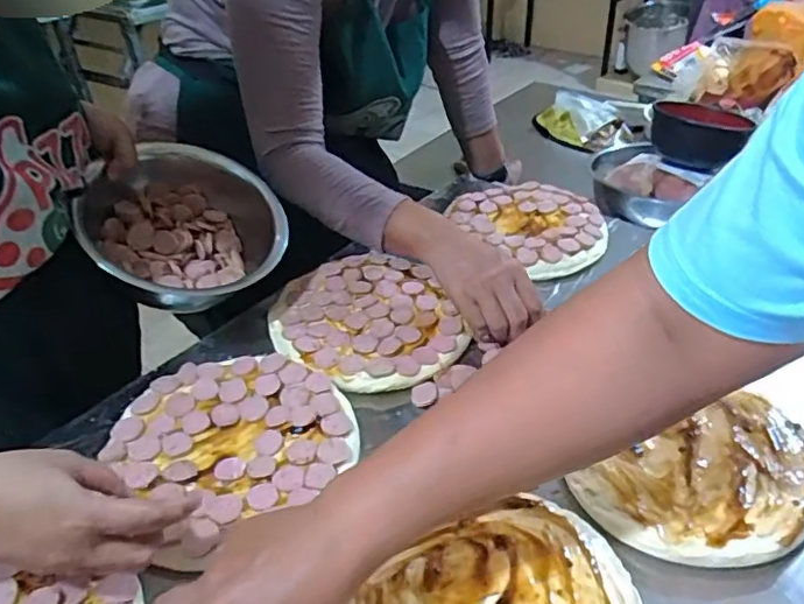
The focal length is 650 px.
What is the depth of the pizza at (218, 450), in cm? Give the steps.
Edge pixels: (153, 564), (359, 426)
True span ≈ 20.7 cm
Span in pixels = √((359 - 153)² + (564 - 426)²) = 248 px
Distance from the camera = focal length · true span / span in pixels = 650 · 20.7 / 248 = 54.3 cm
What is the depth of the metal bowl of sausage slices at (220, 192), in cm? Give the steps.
Edge pixels: (72, 224), (289, 225)
True span ≈ 21.6 cm
Span in pixels = √((289 - 72)² + (225 - 224)²) = 217 px
Distance from the camera = focal length · true span / span in pixels = 650 · 21.6 / 217 = 64.7 cm
